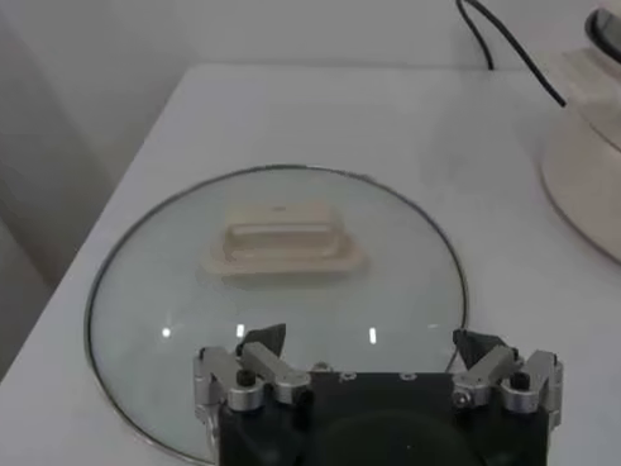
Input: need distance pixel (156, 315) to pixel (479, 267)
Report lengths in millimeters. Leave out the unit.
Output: 261
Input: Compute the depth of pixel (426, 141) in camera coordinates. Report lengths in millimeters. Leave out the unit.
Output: 487
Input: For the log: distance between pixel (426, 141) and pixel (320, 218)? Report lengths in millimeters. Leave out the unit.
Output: 248
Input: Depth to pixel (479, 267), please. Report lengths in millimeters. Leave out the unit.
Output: 347
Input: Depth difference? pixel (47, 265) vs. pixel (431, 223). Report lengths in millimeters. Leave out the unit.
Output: 553
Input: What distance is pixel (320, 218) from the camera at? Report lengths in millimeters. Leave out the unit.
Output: 301
